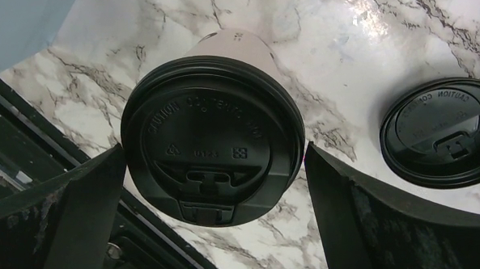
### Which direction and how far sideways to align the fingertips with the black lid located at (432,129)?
right 0.17 meters

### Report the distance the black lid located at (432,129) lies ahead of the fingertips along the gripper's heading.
0.06 meters

